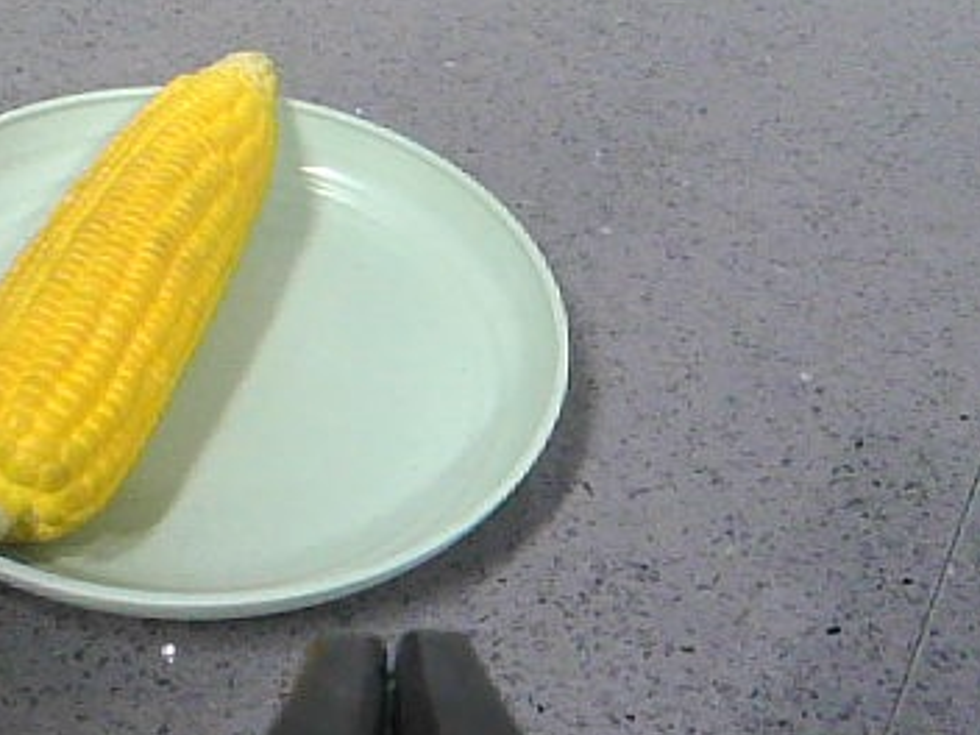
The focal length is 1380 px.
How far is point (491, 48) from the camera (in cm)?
51.0
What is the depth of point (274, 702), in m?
0.310
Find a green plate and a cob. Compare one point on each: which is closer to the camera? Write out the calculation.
Green plate: pixel (368, 399), depth ≈ 36.9 cm
Cob: pixel (40, 407), depth ≈ 30.5 cm
Compare the depths: 30.5 < 36.9
Closer to the camera: cob
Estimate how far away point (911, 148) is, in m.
0.496
